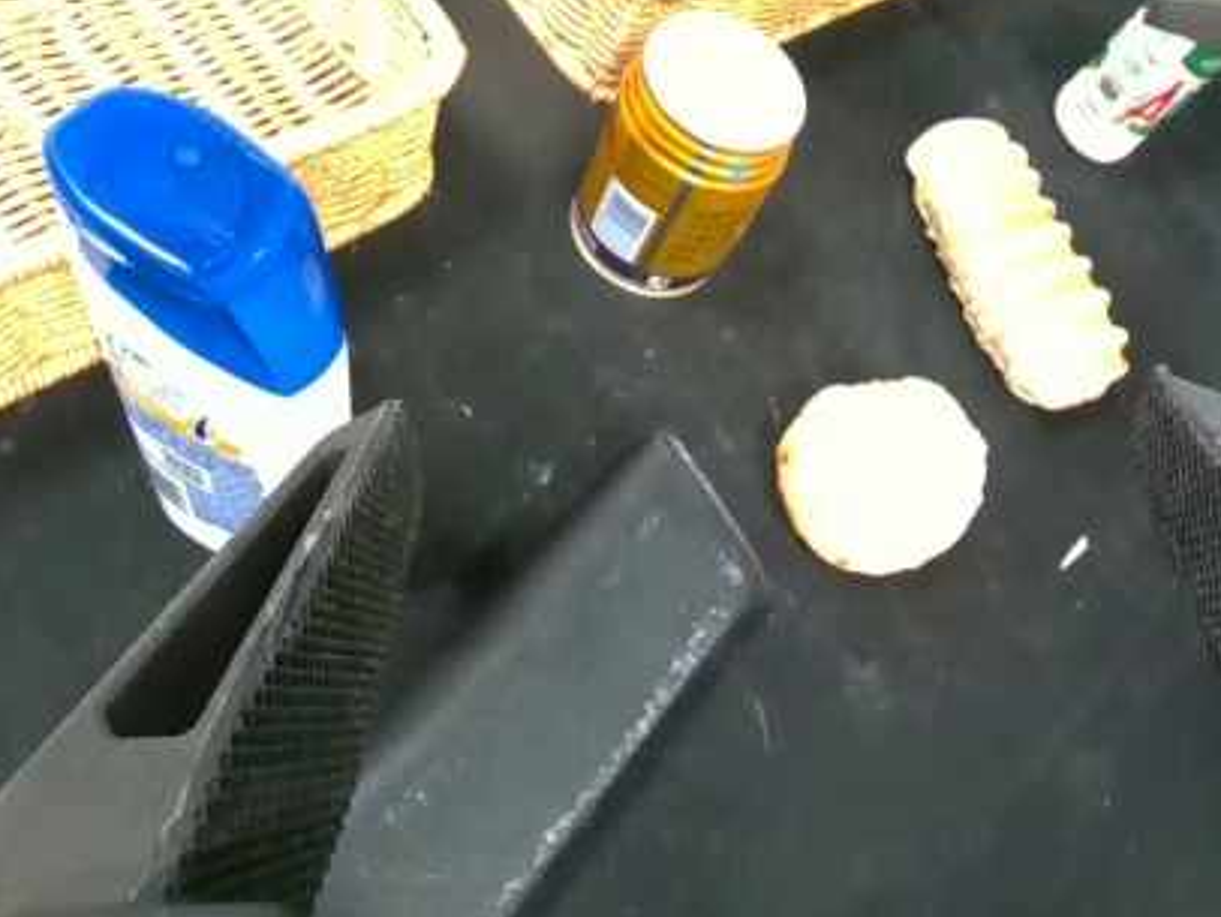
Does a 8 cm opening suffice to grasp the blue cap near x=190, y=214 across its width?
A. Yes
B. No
A
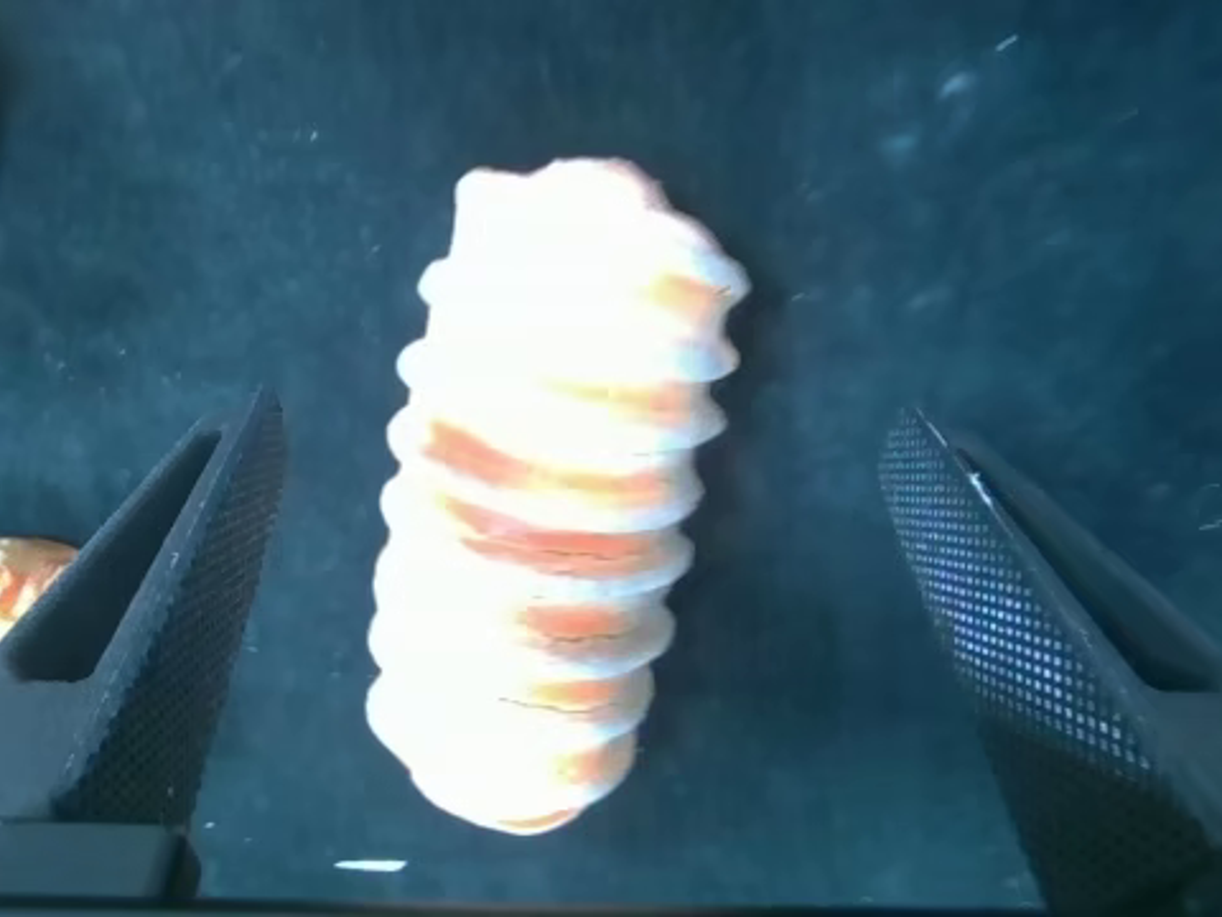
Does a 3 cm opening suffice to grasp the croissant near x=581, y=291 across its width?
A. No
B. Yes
A
